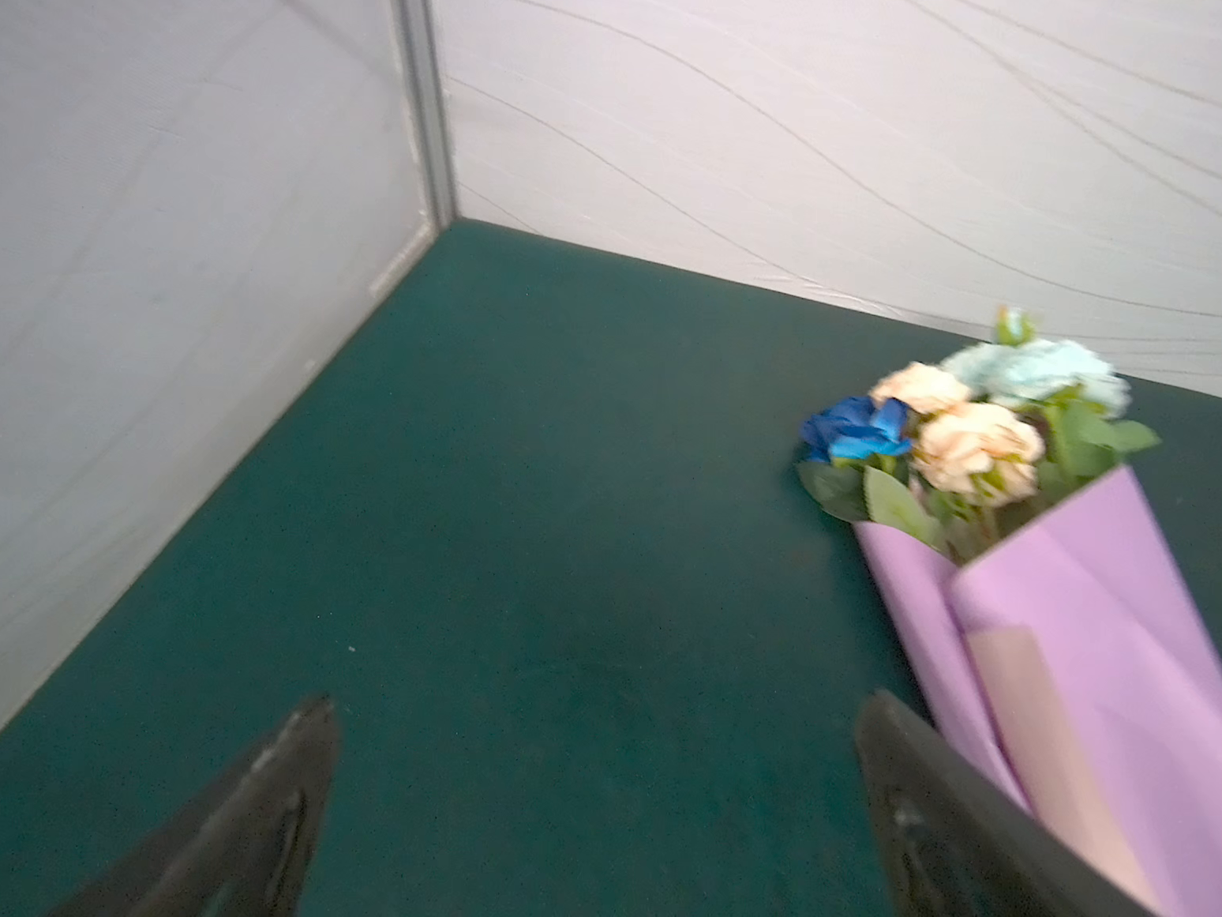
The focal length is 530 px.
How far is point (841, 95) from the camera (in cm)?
43.4
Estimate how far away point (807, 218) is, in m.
0.514
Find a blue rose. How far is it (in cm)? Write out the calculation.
Position in the image: (857, 431)
Edge pixels: (852, 396), (858, 458)
Size in the image = √((858 - 852)² + (458 - 396)²) = 62 px
Real size ≈ 4.4 cm
Depth = focal length × real size / size in the image = 530 × 4.4 / 62 = 37.6 cm
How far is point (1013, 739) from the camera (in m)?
0.261
